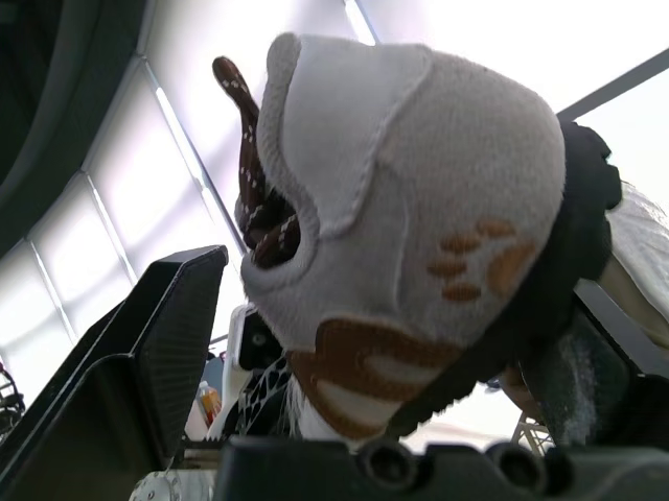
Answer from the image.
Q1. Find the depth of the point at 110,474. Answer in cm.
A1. 6.1 cm.

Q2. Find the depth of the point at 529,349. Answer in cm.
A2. 8.4 cm.

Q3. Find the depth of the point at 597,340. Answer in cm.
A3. 7.1 cm.

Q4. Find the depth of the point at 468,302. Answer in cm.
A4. 7.3 cm.

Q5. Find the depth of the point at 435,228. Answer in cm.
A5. 6.7 cm.

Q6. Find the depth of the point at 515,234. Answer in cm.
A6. 7.0 cm.

